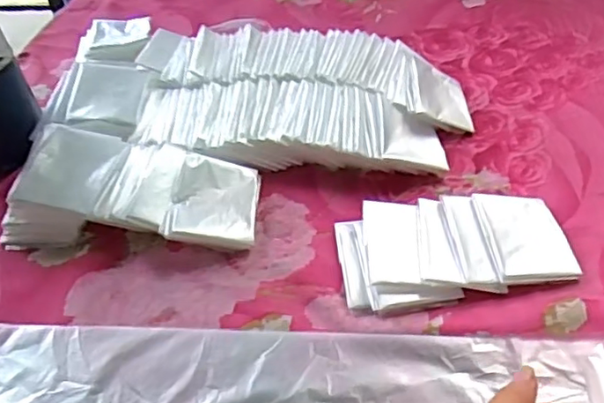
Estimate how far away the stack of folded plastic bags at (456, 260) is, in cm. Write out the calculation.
Opposite edges: (338, 263), (561, 228)
Real span ≈ 17.2 cm
Apparent span = √((561 - 338)² + (263 - 228)²) = 226 px
Focal length ≈ 590 px
Depth = focal length · real span / apparent span = 590 · 17.2 / 226 = 44.9 cm
